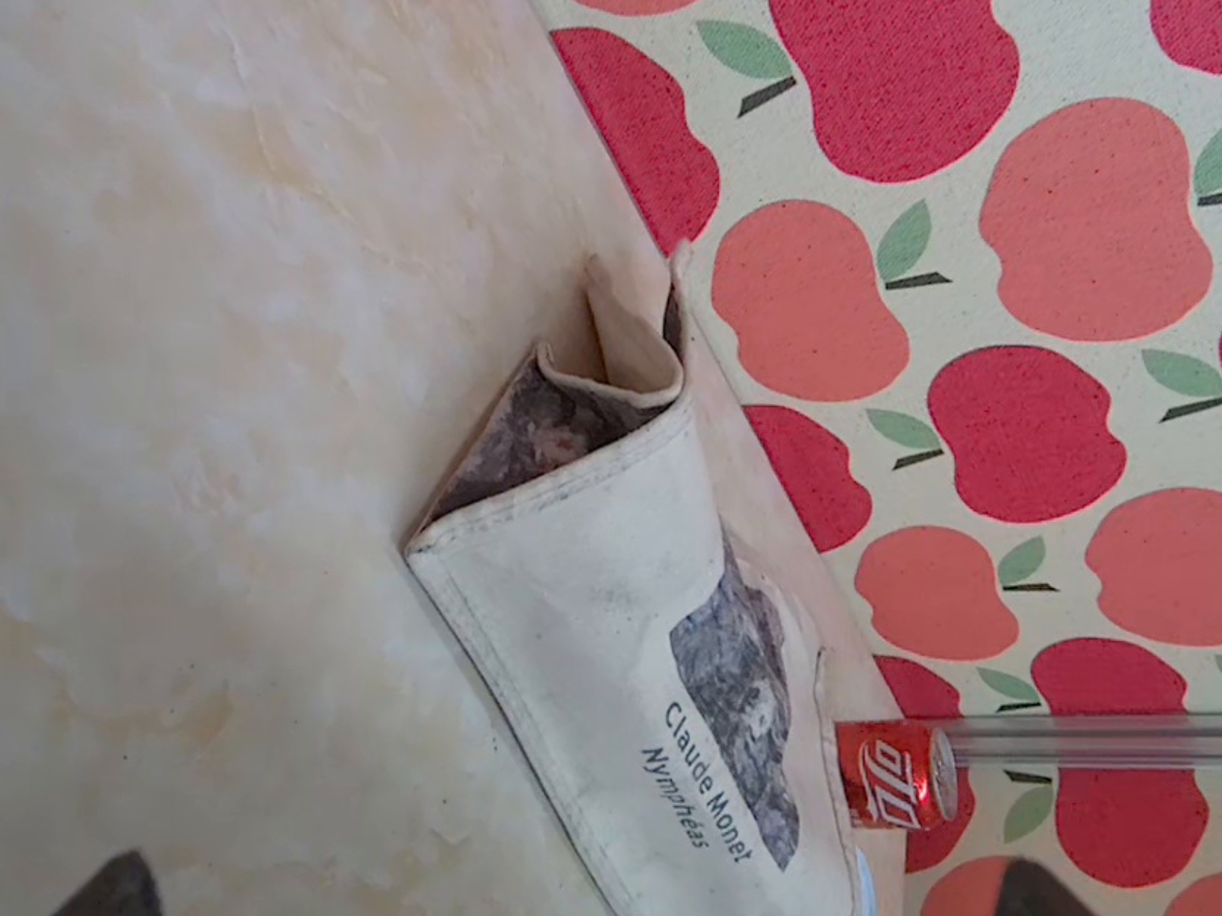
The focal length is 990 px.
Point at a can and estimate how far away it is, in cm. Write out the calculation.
Location: (893, 757)
Opposite edges: (841, 774), (958, 774)
Apparent span = 958 - 841 = 117 px
Real span: about 7.5 cm
Depth = focal length * real span / apparent span = 990 * 7.5 / 117 = 63.5 cm
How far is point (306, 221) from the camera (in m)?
0.42
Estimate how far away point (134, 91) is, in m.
0.36
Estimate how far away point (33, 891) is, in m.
0.28
